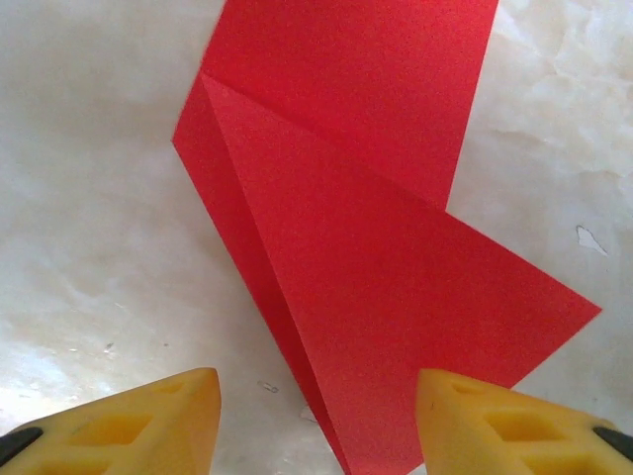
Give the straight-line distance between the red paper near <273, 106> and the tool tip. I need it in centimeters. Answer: 9.2
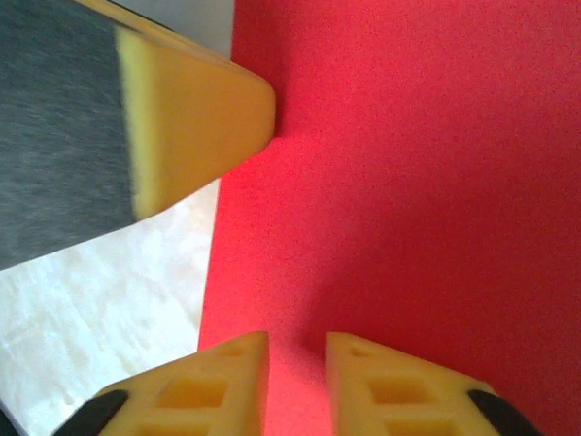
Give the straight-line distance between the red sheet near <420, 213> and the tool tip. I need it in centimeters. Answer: 4.4
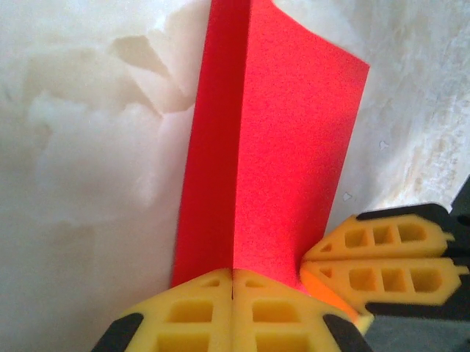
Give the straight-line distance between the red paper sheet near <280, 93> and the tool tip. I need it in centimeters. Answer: 6.9
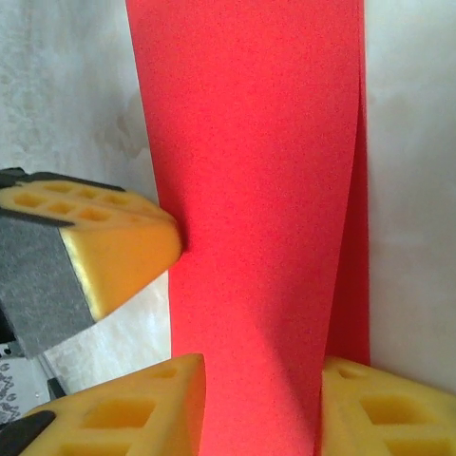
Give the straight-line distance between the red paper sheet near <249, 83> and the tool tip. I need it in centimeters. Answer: 7.6
